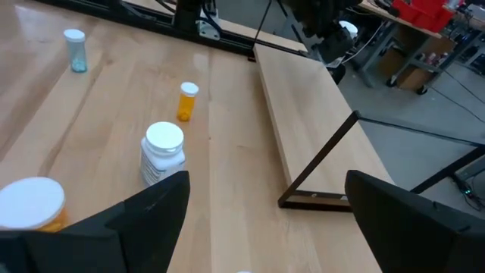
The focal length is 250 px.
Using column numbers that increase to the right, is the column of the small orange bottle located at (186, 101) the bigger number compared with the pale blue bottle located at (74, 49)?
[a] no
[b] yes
b
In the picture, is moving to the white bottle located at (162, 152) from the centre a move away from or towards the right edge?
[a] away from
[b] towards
a
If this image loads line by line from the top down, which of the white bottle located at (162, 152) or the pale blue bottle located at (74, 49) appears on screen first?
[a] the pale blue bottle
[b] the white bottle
a
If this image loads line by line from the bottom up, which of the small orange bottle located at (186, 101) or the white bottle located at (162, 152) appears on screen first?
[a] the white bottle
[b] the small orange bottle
a
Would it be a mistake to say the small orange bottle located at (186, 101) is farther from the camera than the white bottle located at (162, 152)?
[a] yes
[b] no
b
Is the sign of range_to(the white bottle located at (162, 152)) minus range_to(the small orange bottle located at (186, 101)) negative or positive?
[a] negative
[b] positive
a
